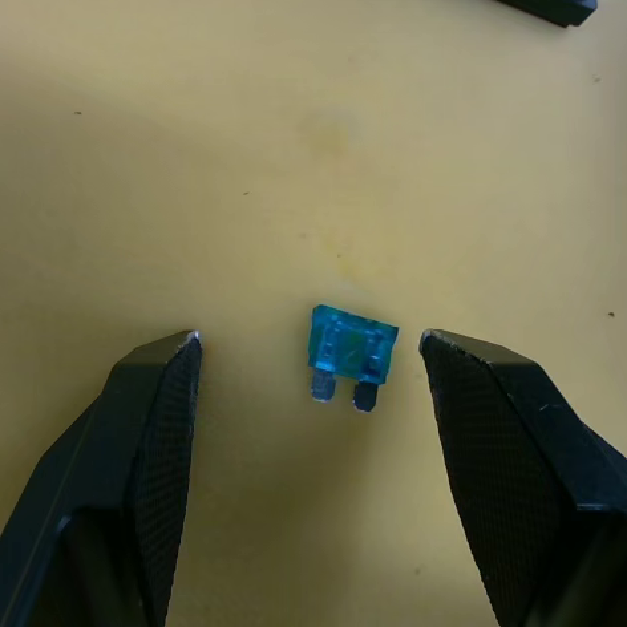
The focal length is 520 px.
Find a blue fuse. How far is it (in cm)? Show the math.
Position in the image: (347, 354)
Edges: (308, 349), (388, 369)
Apparent size = √((388 - 308)² + (369 - 349)²) = 82 px
True size ≈ 1.7 cm
Depth = focal length × true size / apparent size = 520 × 1.7 / 82 = 10.8 cm
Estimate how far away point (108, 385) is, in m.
0.073
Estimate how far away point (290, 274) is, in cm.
11.1
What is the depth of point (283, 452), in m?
0.099
